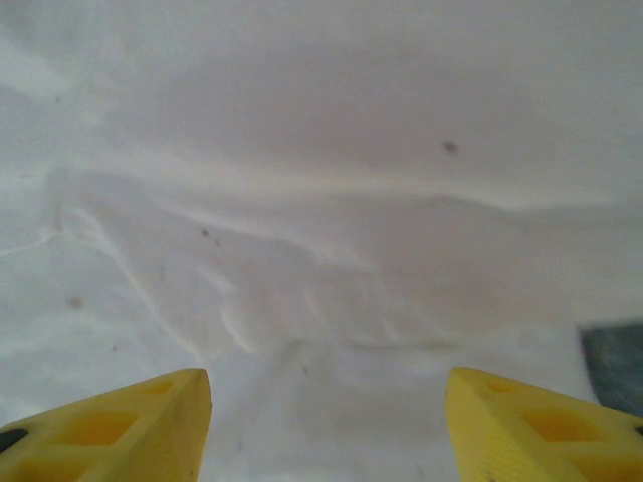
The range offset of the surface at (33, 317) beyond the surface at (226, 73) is 5.8 cm.
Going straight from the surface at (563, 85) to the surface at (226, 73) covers 10.4 cm.
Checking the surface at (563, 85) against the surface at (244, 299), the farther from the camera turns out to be the surface at (244, 299).
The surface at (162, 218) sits 15.4 cm from the camera.
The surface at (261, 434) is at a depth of 18.8 cm.
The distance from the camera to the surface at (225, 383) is 18.0 cm.
